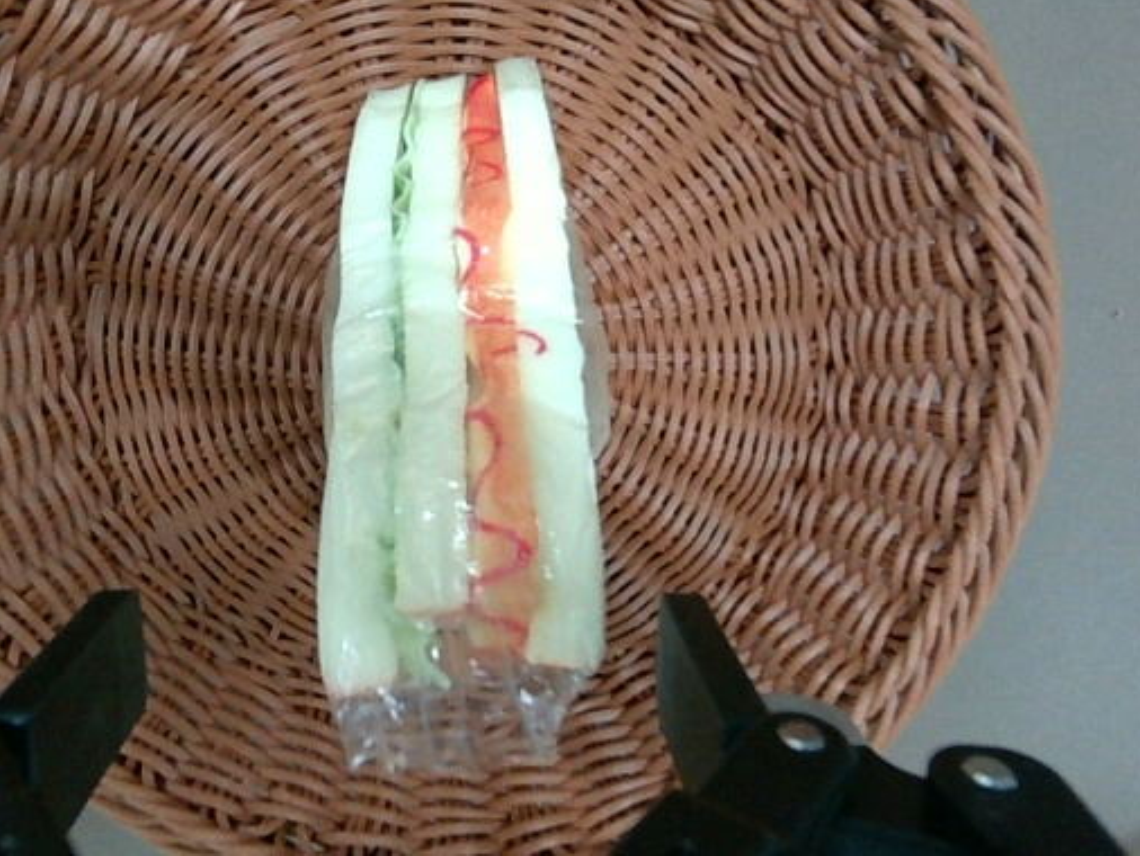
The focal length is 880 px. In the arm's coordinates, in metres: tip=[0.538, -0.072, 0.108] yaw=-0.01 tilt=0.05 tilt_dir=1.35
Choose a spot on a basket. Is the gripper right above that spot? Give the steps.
Basket: at (16, 226)
Where the gripper would land: (407, 606)
Gap right in the picture ≈ -0.106 m
Gap up in the picture ≈ 0.073 m
Picture right, in the arm's axes = (cos(yaw), sin(yaw)) = (cos(-0.01), sin(-0.01)) = (1.000, -0.010)
Picture up, in the arm's axes = (-sin(yaw), cos(yaw)) = (0.010, 1.000)
Move = gap right × picture right + gap up × picture up = -0.106 × (1.000, -0.010) + 0.073 × (0.010, 1.000) = (-0.105, 0.074) m
Goal = tip + move = (0.538, -0.072) + (-0.105, 0.074) = (0.433, 0.002) m
Length of the move = √((-0.105)² + 0.074²) = 0.128 m
Lined up (within 0.02 m)? 0.128 ≥ 0.02, so no
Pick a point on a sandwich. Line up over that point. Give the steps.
Sandwich: at (462, 363)
Where the gripper would land: (407, 606)
Gap right in the picture ≈ 0.012 m
Gap up in the picture ≈ 0.045 m
Picture right, in the arm's axes = (cos(yaw), sin(yaw)) = (cos(-0.01), sin(-0.01)) = (1.000, -0.010)
Picture up, in the arm's axes = (-sin(yaw), cos(yaw)) = (0.010, 1.000)
Move = gap right × picture right + gap up × picture up = 0.012 × (1.000, -0.010) + 0.045 × (0.010, 1.000) = (0.012, 0.045) m
Goal = tip + move = (0.538, -0.072) + (0.012, 0.045) = (0.550, -0.027) m
Length of the move = √(0.012² + 0.045²) = 0.047 m
Lined up before moving (within 0.02 m)? 0.047 ≥ 0.02, so no
